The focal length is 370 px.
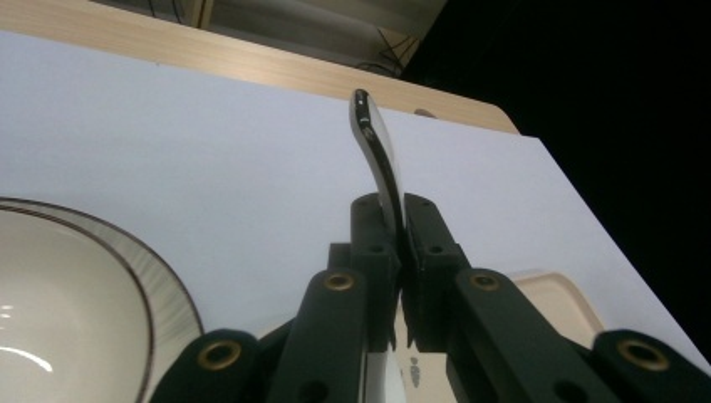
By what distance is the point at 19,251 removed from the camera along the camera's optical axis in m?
0.138

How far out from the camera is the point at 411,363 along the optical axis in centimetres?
25.8

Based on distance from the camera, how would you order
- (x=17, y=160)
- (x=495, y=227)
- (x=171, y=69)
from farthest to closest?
1. (x=495, y=227)
2. (x=171, y=69)
3. (x=17, y=160)

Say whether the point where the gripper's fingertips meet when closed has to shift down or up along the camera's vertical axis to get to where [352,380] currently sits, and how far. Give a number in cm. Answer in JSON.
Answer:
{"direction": "down", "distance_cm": 1.7}

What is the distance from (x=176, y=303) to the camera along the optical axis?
0.182 m

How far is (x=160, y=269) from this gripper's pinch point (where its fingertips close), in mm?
134

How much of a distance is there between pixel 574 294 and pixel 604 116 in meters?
0.828

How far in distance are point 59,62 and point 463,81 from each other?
1.452 meters

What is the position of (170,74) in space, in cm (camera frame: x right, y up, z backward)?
(-15.7, 10.7, -30.6)

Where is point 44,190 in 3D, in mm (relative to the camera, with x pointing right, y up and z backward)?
(-179, 6, -208)

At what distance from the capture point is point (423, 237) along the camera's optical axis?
84 mm

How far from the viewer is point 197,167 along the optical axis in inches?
10.55

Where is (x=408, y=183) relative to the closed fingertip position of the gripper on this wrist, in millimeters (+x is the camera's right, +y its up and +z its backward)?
(45, 26, -270)

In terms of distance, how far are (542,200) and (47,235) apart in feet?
1.776

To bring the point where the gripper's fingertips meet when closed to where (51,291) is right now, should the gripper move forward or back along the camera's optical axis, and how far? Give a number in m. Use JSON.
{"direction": "forward", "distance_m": 0.038}

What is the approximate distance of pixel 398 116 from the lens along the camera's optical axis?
0.454 metres

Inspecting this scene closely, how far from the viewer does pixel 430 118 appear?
49.5 centimetres

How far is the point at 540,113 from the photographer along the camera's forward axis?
1.181 m

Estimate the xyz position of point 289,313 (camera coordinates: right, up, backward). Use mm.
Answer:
(-44, -73, -239)

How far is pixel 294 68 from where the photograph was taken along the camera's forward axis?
43.9cm

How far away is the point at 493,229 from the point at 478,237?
36mm

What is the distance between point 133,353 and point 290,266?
135 mm

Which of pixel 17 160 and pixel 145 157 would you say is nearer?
pixel 17 160

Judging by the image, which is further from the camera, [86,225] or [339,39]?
[339,39]

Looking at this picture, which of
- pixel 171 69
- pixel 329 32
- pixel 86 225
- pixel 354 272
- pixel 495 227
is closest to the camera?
pixel 354 272

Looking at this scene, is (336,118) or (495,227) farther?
(495,227)

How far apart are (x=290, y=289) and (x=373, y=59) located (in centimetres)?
212.6
